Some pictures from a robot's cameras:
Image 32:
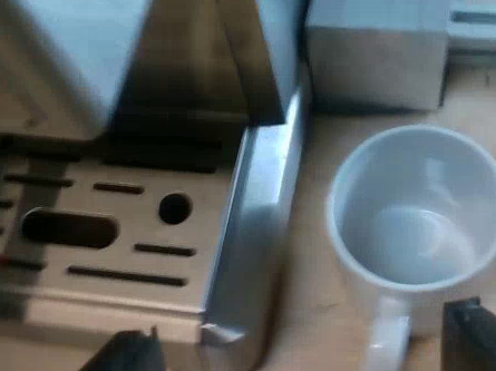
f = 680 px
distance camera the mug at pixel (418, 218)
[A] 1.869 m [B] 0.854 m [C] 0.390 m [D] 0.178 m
C
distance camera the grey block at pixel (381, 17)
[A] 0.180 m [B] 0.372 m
B
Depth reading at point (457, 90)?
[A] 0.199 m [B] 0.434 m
B
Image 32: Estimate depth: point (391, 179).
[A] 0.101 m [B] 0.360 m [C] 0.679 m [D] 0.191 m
B
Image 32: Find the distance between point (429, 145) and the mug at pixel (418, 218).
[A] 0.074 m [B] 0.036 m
A
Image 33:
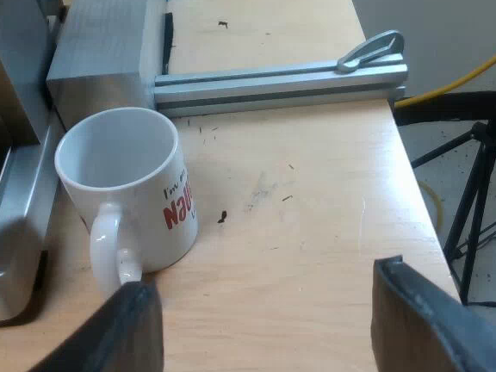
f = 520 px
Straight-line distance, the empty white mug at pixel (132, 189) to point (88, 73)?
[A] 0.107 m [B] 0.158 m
B
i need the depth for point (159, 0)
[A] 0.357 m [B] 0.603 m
B
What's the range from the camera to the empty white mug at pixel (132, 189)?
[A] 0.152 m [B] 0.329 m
B
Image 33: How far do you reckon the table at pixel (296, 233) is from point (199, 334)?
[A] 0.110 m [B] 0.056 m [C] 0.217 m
A
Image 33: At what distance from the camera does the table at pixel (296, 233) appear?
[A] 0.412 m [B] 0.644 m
A
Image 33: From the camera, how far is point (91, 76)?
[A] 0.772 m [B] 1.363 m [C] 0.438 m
C
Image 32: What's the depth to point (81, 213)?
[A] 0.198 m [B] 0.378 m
B
